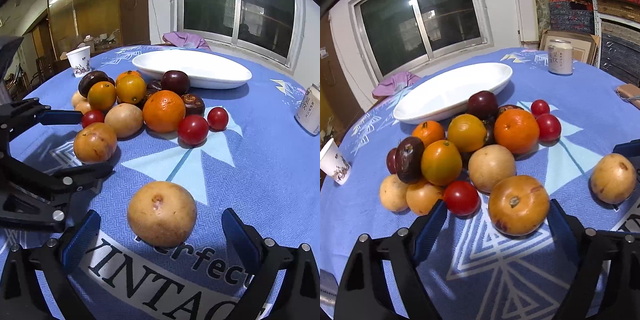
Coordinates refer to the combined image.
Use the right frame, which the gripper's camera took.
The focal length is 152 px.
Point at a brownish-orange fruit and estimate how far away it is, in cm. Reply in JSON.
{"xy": [518, 204], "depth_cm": 9.3}
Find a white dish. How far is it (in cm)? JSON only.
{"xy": [454, 86], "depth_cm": 32.6}
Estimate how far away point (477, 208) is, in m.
0.13
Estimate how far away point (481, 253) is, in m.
0.10
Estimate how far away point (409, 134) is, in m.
0.23
